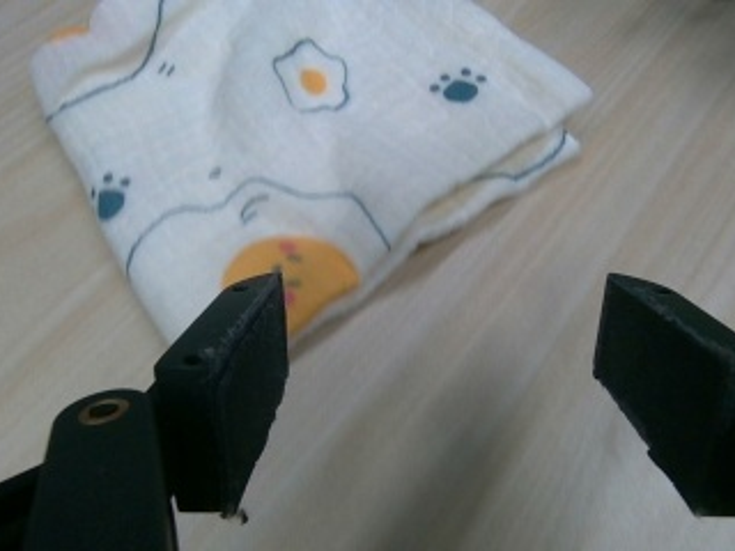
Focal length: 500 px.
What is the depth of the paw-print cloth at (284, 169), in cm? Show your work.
Real size ≈ 15.0 cm
Edges: (79, 169), (543, 169)
Size in pixels = 543 - 79 = 464 px
Distance from the camera = focal length · real size / size in pixels = 500 · 15.0 / 464 = 16.2 cm
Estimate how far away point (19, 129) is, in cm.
18.0
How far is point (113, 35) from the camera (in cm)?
17.7
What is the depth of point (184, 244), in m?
0.14
